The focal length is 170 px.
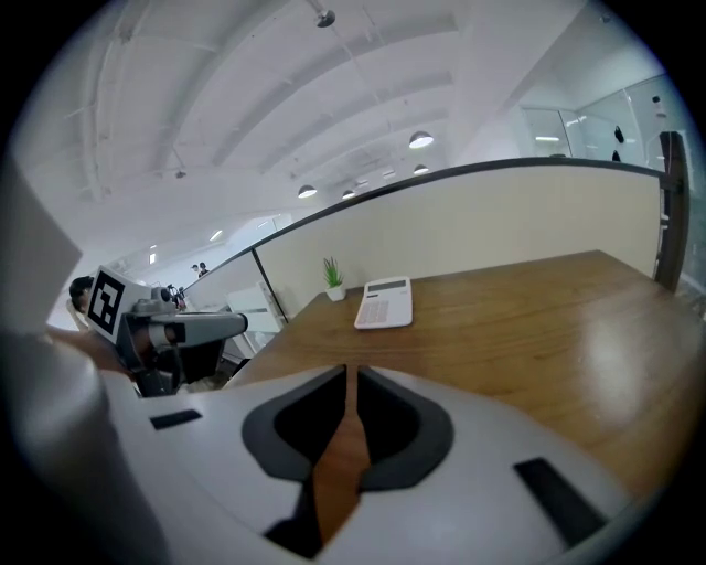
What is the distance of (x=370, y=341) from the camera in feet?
0.970

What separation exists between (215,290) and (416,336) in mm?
1306

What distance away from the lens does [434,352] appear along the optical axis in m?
0.222

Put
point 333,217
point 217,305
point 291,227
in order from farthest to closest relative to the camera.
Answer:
point 217,305 → point 291,227 → point 333,217

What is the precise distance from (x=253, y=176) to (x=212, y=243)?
8.129 ft

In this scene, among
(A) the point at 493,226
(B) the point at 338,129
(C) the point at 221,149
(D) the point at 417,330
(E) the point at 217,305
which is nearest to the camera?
(D) the point at 417,330

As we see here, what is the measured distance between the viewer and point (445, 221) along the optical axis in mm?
384

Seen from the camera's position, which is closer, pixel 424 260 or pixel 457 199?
pixel 457 199

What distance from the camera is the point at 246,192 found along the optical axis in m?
3.677

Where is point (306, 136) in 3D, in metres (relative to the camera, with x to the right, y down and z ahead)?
(-1.152, -3.509, 3.159)

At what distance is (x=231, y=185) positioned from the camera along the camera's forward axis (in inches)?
130.41

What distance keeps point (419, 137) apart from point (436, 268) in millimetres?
3834

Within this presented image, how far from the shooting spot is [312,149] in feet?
11.896

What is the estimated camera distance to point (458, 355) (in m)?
0.200

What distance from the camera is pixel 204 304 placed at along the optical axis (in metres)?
1.189

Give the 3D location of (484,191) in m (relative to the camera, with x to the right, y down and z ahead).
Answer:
(0.322, -0.224, 0.318)

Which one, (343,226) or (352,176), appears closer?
(343,226)

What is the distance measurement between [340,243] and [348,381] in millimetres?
397

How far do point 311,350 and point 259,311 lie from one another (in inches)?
19.32

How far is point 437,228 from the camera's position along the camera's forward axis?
39.9cm

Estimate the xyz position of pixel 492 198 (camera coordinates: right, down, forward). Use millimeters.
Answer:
(343, -209, 316)

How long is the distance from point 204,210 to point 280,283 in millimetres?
4435

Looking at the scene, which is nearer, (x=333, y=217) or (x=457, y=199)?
(x=457, y=199)
